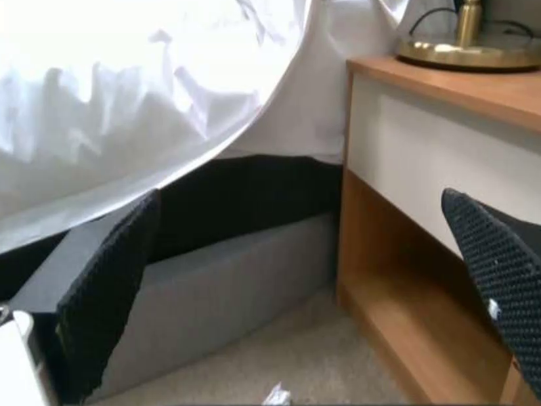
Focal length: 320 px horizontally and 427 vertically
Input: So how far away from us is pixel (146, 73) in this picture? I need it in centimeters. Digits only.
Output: 43.5
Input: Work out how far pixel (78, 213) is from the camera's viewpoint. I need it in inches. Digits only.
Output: 17.9
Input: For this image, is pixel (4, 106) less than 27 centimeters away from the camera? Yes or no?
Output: no
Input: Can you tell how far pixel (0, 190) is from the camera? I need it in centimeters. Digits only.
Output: 41.8
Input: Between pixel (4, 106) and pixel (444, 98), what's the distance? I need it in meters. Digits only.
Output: 0.557
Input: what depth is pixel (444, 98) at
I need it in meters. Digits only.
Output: 0.411
